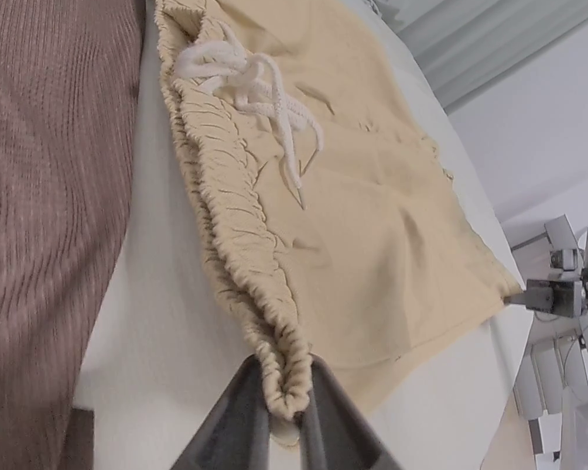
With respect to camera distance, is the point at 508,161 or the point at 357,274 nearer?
the point at 357,274

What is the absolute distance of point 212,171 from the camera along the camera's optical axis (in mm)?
110

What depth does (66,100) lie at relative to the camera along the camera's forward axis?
0.284 feet

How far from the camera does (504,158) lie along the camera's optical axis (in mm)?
1817

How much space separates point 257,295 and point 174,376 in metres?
0.050

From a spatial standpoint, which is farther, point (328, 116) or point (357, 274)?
point (328, 116)

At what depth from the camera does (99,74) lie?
10.4 cm

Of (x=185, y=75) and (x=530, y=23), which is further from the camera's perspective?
(x=530, y=23)

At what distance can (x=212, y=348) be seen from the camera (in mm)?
123

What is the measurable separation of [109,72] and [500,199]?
7.602 ft

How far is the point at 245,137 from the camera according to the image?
138mm

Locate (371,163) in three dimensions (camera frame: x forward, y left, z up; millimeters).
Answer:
(253, -67, 61)

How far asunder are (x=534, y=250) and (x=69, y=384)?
286.3 cm

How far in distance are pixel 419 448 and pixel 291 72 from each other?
0.971ft

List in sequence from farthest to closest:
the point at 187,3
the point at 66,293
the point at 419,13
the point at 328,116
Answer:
the point at 419,13 → the point at 328,116 → the point at 187,3 → the point at 66,293

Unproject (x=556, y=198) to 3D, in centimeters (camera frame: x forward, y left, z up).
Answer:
(190.3, -202.4, 21.9)

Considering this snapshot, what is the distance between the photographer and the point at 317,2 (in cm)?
23.1

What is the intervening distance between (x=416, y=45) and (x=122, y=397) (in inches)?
76.36

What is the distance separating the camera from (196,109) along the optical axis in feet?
0.380

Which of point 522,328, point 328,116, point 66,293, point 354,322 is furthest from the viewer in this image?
point 522,328

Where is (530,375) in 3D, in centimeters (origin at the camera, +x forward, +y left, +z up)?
(183.9, -174.6, -108.2)

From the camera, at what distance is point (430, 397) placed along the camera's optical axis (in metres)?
0.230

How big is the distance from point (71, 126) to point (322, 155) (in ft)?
0.505
